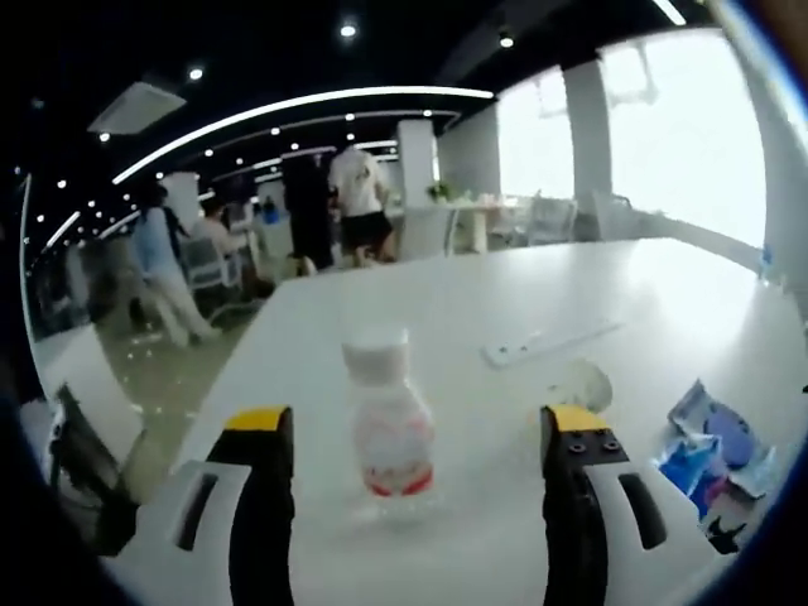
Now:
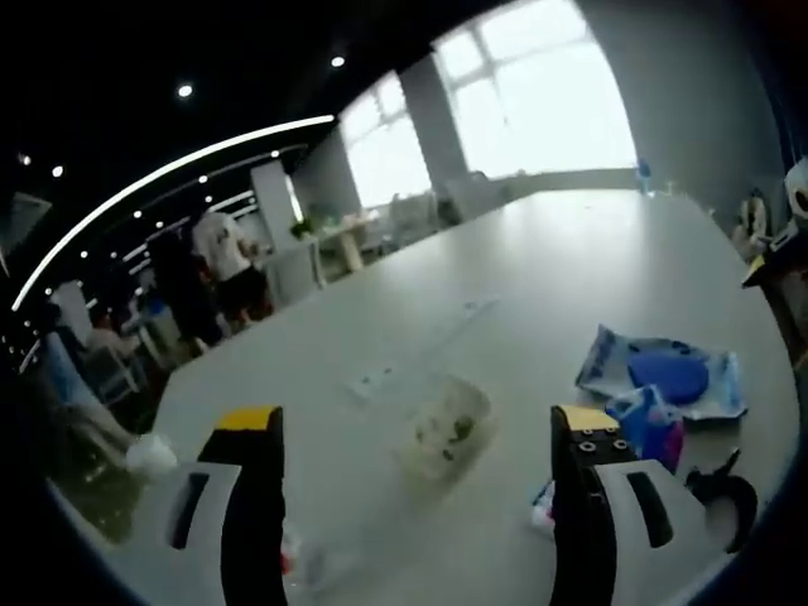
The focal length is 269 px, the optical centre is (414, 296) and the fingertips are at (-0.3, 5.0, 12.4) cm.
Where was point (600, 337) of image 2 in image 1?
[695, 388]
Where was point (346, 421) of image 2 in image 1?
[477, 378]
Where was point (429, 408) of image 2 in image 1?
[576, 385]
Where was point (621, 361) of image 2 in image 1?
[702, 414]
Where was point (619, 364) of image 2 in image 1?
[700, 415]
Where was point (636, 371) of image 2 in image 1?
[709, 427]
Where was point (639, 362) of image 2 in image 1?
[713, 421]
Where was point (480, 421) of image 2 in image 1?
[601, 411]
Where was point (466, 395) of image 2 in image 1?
[602, 385]
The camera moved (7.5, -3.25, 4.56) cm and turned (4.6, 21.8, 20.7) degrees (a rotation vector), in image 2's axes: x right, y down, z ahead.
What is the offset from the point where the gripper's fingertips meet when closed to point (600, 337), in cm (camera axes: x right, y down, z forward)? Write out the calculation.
Same point in image 1: (695, 388)
Lens distortion: too large to triangulate
Depth: about 25.4 cm
Right of the camera: about 21.4 cm
Down from the camera: about 4.8 cm
Offset = (right, down, depth) - fingertips = (21.4, 4.8, 25.4) - (-0.3, 5.0, 12.4) = (21.7, -0.2, 13.0) cm
Would closing now pinch that exact spot? no
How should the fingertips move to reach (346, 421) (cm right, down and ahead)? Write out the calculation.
Same point in image 1: (477, 378)
Lens distortion: too large to triangulate
Depth: about 29.4 cm
Right of the camera: about -8.3 cm
Down from the camera: about 15.2 cm
Offset = (right, down, depth) - fingertips = (-8.3, 15.2, 29.4) - (-0.3, 5.0, 12.4) = (-8.0, 10.2, 17.0) cm
Would closing now pinch that exact spot? no
